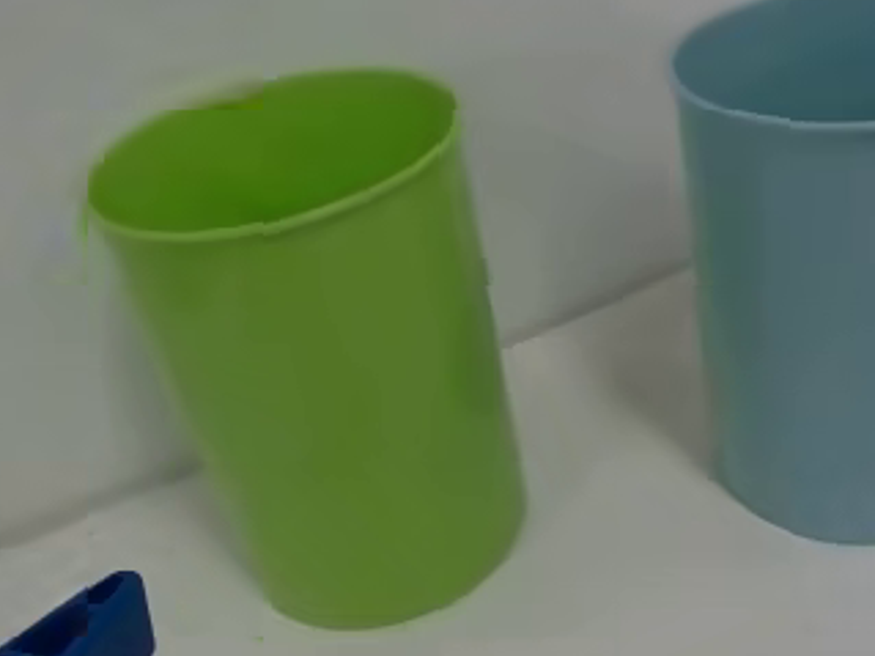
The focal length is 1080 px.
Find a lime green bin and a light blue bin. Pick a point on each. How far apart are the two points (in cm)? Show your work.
Lime green bin: pixel (325, 355), depth ≈ 43.8 cm
Light blue bin: pixel (859, 275), depth ≈ 43.7 cm
Offset in the image plane ≈ 21.9 cm
Depth offset = 43.8 - 43.7 = 0.1 cm
Distance = sqrt(offset in the image plane^2 + depth offset^2) = sqrt(21.9^2 + 0.1^2) = 21.9 cm
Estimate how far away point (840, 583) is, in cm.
50.3
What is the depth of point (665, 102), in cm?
67.6
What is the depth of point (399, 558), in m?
0.50
